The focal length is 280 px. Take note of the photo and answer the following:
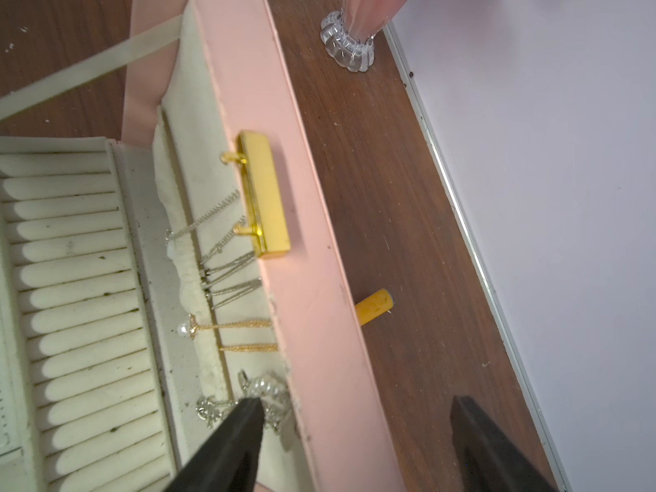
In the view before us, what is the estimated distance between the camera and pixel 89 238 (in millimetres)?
205

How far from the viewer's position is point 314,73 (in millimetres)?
422

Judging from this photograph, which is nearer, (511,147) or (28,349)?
(28,349)

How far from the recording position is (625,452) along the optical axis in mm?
352

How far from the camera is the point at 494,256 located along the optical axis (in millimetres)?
435

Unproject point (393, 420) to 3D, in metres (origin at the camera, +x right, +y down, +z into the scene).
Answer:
(0.086, 0.211, 0.351)

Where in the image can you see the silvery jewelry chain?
(272, 394)

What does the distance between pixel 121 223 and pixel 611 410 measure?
23.94 inches

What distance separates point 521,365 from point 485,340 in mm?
71

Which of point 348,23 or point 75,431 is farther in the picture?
point 348,23

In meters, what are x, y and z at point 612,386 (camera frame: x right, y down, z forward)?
(0.387, 0.179, 0.345)

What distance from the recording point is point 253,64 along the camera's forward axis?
9.8 cm

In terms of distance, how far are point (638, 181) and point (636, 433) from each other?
314mm

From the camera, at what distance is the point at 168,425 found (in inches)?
7.91

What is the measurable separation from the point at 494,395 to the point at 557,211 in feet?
0.95

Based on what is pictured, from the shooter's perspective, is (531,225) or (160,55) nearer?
(160,55)

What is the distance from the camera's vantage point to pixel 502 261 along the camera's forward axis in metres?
0.42

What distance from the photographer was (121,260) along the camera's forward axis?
0.21m
